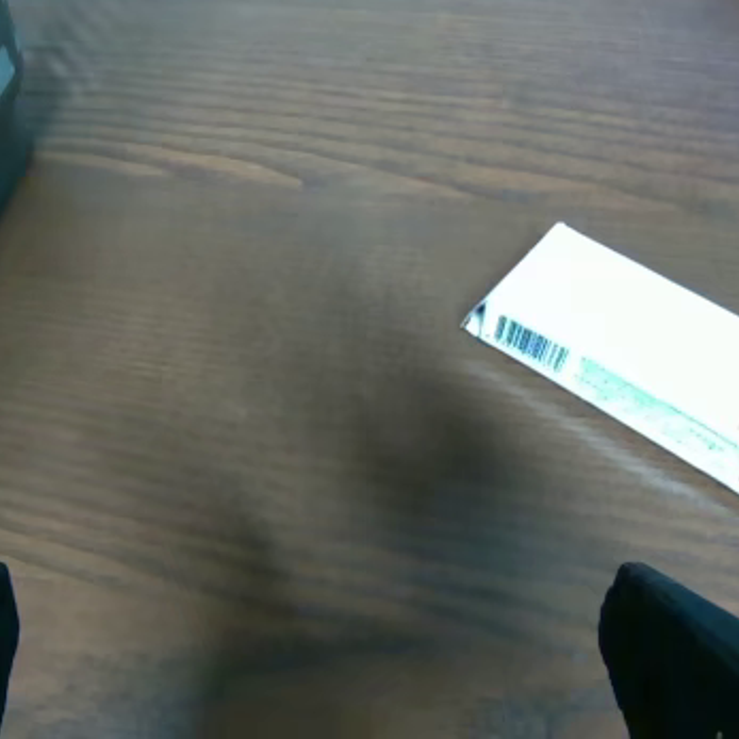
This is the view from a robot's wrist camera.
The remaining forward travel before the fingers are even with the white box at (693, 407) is 11 cm.
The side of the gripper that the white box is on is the right.
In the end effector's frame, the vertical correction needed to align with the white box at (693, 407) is 3 cm down.
